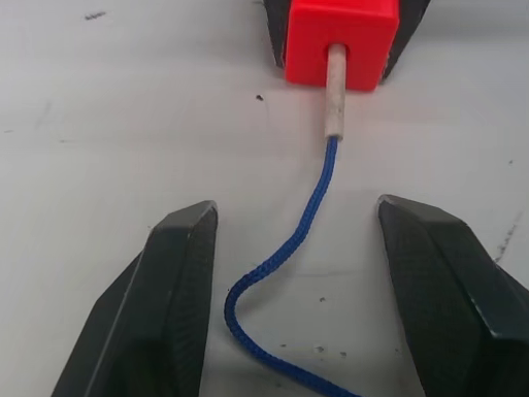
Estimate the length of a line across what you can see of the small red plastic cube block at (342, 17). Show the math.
True span ≈ 2.8 cm
Opposite edges: (290, 13), (397, 23)
Span in pixels = sqrt((397 - 290)^2 + (23 - 13)^2) = 107 px
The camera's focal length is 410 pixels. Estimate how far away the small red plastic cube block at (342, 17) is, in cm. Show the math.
Distance from the camera = focal length * true span / span in pixels = 410 * 2.8 / 107 = 10.7 cm
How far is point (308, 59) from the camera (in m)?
0.119
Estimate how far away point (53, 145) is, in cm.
11.9
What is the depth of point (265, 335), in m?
0.088
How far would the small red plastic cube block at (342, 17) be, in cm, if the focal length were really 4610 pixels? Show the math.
Distance from the camera = focal length * true span / span in pixels = 4610 * 2.8 / 107 = 120.6 cm
